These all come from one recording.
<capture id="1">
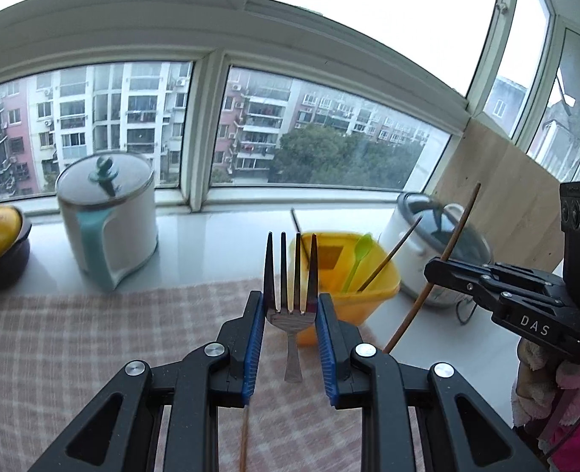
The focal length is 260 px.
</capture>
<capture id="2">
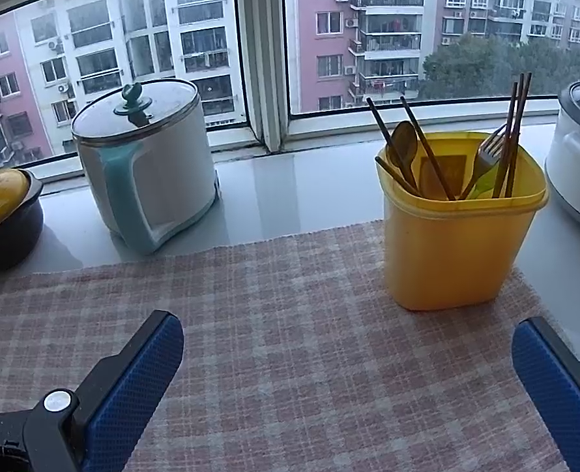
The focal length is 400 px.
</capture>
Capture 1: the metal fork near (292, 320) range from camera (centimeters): 11.5
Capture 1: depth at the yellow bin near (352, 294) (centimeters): 28.2
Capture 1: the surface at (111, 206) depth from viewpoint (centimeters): 28.3
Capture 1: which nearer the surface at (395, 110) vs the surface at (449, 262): surface at (449, 262)
